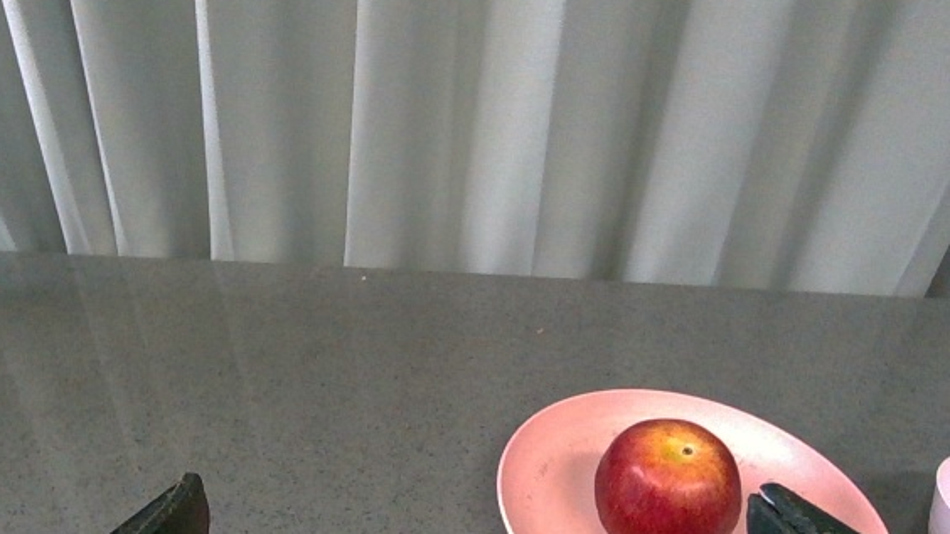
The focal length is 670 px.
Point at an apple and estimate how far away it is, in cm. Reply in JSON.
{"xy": [667, 477], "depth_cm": 36.0}
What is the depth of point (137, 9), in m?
0.625
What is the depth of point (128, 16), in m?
0.624
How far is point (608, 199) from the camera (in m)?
0.699
